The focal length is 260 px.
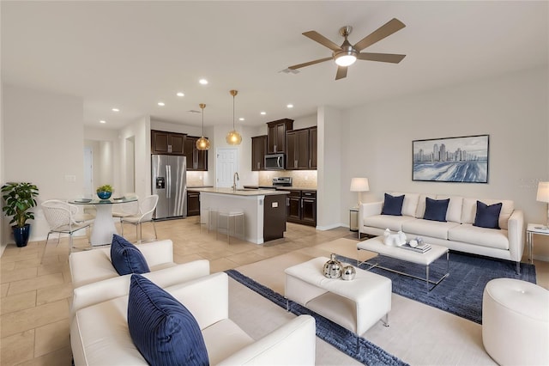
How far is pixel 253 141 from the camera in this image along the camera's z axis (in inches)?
338

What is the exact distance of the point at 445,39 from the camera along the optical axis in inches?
121

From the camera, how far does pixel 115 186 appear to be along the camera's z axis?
31.3 ft

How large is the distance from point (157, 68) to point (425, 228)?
4812 millimetres

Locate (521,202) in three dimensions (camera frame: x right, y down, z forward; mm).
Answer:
(3854, 301, 4086)

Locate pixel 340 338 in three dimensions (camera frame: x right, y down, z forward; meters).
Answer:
(0.52, 1.22, 2.06)

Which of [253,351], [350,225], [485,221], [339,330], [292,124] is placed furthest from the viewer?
[292,124]

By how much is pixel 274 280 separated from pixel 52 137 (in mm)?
5147

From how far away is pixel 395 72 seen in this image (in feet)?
13.4

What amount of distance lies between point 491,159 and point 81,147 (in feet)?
25.1

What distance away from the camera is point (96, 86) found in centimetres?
473

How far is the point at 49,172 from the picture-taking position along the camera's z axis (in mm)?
5082

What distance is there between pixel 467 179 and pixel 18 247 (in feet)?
25.9

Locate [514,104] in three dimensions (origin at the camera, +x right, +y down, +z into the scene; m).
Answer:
(3.76, -1.23, 4.12)

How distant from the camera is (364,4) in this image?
8.18ft

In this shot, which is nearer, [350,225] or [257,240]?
[257,240]

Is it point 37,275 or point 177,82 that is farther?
point 177,82

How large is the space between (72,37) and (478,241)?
578 cm

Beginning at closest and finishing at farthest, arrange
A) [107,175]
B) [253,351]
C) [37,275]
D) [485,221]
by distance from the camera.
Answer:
[253,351] → [37,275] → [485,221] → [107,175]

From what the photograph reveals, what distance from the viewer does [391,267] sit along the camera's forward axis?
11.8 ft

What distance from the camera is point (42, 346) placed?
198 centimetres

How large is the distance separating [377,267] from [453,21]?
2995mm

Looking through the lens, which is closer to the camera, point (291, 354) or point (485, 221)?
point (291, 354)
